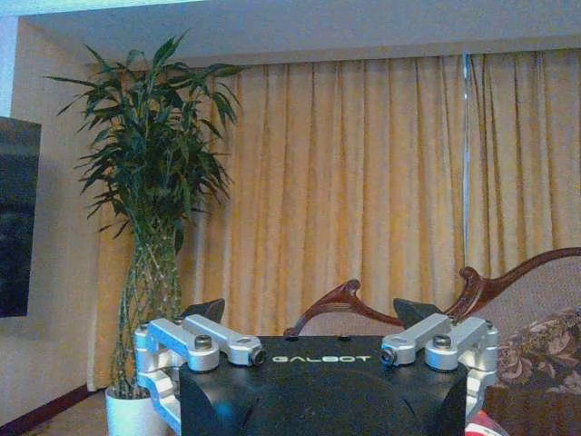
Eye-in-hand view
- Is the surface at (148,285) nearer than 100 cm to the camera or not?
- No
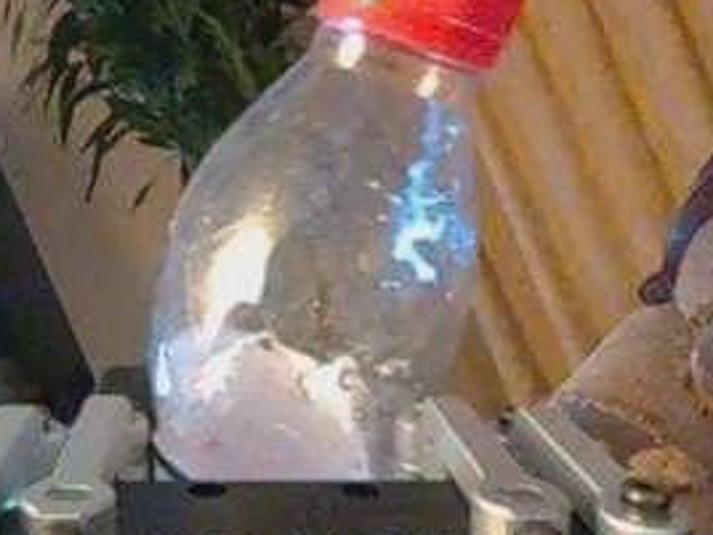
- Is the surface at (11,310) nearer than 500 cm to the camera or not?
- Yes
